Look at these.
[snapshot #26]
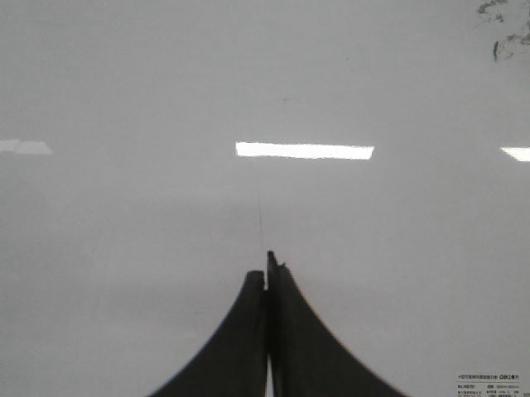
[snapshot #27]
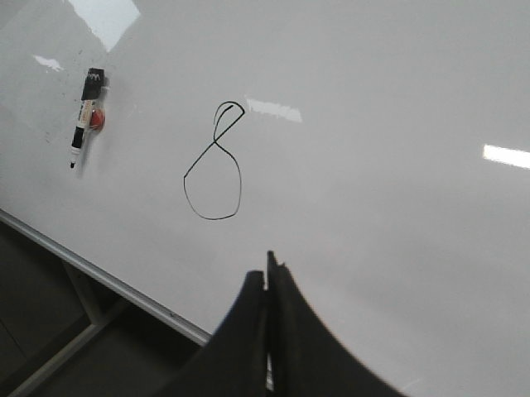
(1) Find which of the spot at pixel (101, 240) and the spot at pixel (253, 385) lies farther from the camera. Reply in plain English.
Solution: Between the spot at pixel (101, 240) and the spot at pixel (253, 385), the one lying at greater depth is the spot at pixel (101, 240).
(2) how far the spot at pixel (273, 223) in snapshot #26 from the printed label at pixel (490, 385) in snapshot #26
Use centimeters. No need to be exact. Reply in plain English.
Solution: Between the spot at pixel (273, 223) in snapshot #26 and the printed label at pixel (490, 385) in snapshot #26, the distance is 17cm.
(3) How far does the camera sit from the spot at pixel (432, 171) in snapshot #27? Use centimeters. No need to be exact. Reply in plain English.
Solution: The z-distance from the camera to the spot at pixel (432, 171) in snapshot #27 is 34cm.
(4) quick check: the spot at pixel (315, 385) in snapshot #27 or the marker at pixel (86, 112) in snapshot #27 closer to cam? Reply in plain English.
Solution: Between the spot at pixel (315, 385) in snapshot #27 and the marker at pixel (86, 112) in snapshot #27, the one that comes first in depth is the spot at pixel (315, 385) in snapshot #27.
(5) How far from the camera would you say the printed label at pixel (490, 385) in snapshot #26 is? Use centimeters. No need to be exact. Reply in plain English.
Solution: The distance from the camera to the printed label at pixel (490, 385) in snapshot #26 is 27cm.
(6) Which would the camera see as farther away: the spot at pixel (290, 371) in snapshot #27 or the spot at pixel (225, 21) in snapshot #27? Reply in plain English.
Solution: When the spot at pixel (290, 371) in snapshot #27 and the spot at pixel (225, 21) in snapshot #27 are compared by camera distance, the farther is the spot at pixel (225, 21) in snapshot #27.
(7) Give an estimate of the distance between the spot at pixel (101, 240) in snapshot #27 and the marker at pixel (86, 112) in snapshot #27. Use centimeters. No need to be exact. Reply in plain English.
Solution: As the crow flies, the spot at pixel (101, 240) in snapshot #27 to the marker at pixel (86, 112) in snapshot #27 is 18cm.
